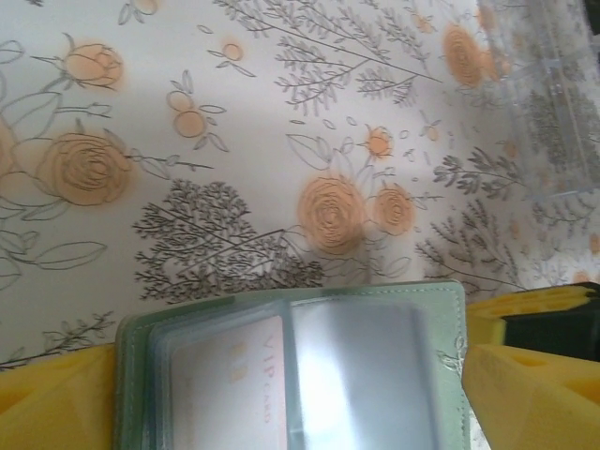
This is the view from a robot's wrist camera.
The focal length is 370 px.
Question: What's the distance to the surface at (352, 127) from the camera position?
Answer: Maybe 19.6 cm.

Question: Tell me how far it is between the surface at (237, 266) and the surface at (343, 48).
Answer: Close to 13.5 cm.

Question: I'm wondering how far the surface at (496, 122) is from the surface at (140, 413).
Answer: Roughly 28.6 cm.

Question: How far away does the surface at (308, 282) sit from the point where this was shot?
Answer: It's about 16.9 cm away.

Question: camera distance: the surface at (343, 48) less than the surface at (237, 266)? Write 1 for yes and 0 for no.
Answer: 0

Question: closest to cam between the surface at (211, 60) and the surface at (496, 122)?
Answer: The surface at (211, 60) is in front.

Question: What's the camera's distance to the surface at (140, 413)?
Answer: Somewhere near 9.9 cm.

